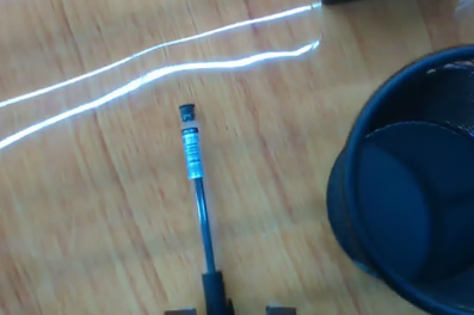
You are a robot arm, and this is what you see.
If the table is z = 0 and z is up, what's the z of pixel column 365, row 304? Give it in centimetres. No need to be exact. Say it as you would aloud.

zero centimetres

